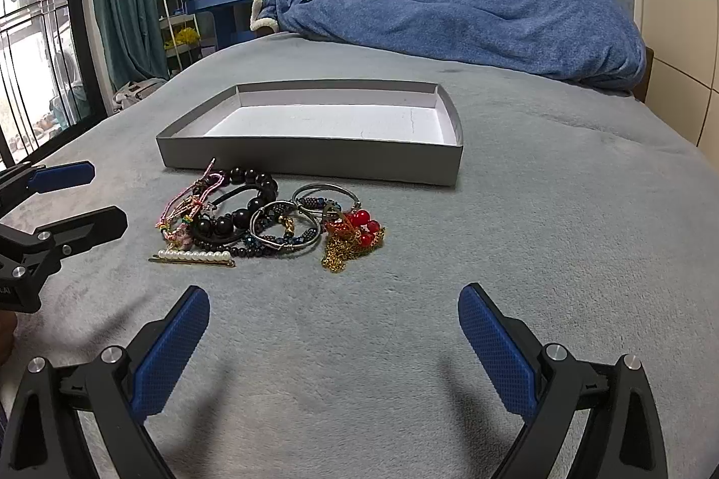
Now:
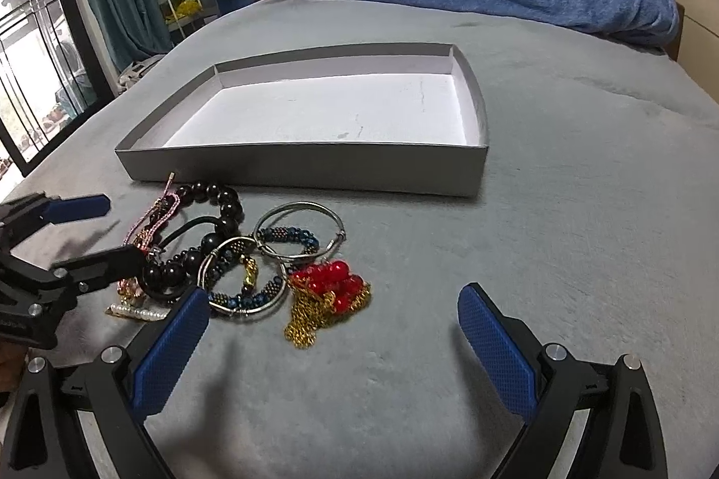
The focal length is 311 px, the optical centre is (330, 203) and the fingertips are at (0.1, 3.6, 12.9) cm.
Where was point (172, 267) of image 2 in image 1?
[223, 220]
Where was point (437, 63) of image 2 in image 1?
[424, 99]
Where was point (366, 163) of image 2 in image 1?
[376, 156]
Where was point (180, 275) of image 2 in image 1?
[229, 227]
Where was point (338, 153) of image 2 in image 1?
[353, 148]
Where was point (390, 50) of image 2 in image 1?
[384, 86]
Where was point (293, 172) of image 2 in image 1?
[320, 161]
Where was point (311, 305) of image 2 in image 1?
[341, 242]
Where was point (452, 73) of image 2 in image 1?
[436, 107]
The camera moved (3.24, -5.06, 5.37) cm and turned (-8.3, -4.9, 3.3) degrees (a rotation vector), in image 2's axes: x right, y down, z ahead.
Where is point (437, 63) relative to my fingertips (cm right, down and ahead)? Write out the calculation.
Match in image 1: (424, 99)
Lens distortion: too large to triangulate
Depth ≈ 28.8 cm
Right of the camera ≈ 11.1 cm
Down from the camera ≈ -14.7 cm
From the fingertips = (right, down, depth) − fingertips = (11.1, -14.7, 28.8) − (0.1, 3.6, 12.9) = (11.0, -18.3, 15.9) cm
Between the fingers? no
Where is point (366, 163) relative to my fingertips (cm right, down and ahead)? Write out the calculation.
Match in image 1: (376, 156)
Lens distortion: small
Corrected for the turn = (376, 156) rotated by (8.3, 4.9, -3.3) degrees = (401, 104)
Disparity in y = 104 − 163 = -59 px
Pixels from centre = 104 − 203 = -99 px
Depth = (focal length × move down − pixels from centre × move ahead) / disparity = (311 × (-5.06) − (-99) × 5.37) / (-59) = (-1573.66 − (-531.63)) / (-59) = -1042.03 / (-59) = 17.7 cm
Right of the camera = (x − centre x) × depth / focal length = (366 − 330) × 17.7 / 311 = 2.0 cm
Down from the camera = (y − centre y) × depth / focal length = (163 − 203) × 17.7 / 311 = -2.3 cm
From the fingertips = (right, down, depth) − fingertips = (2.0, -2.3, 17.7) − (0.1, 3.6, 12.9) = (1.9, -5.9, 4.8) cm
Between the fingers? no
